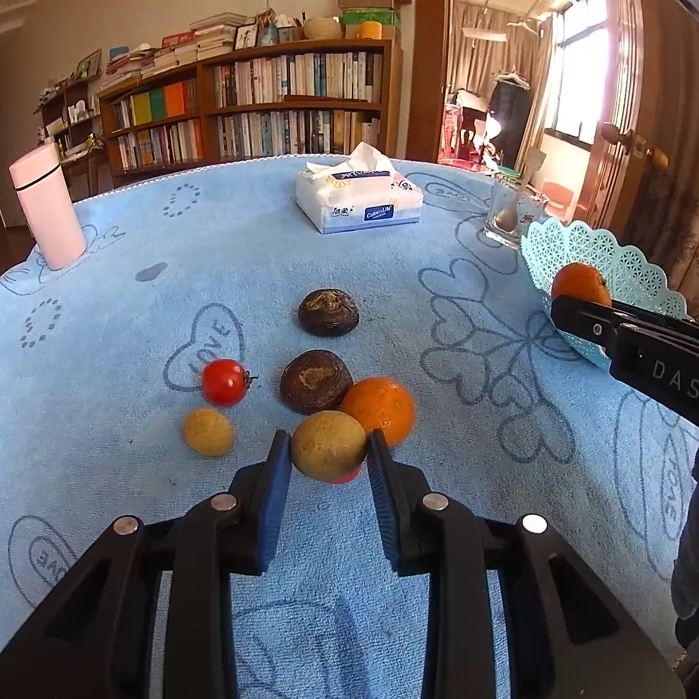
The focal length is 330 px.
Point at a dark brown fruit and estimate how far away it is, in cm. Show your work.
Position in the image: (315, 380)
Edges: (296, 412), (333, 353)
Size in the image = sqrt((333 - 296)^2 + (412 - 353)^2) = 70 px
True size: about 4.0 cm
Depth = focal length * true size / size in the image = 330 * 4.0 / 70 = 18.9 cm
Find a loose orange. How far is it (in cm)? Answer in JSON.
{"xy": [378, 410], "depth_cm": 16.1}
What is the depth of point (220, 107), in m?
1.121
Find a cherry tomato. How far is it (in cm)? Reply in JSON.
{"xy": [225, 382], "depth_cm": 18.1}
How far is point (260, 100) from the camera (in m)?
1.067
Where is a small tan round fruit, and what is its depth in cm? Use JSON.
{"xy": [328, 453], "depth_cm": 10.7}
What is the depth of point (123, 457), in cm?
16.2
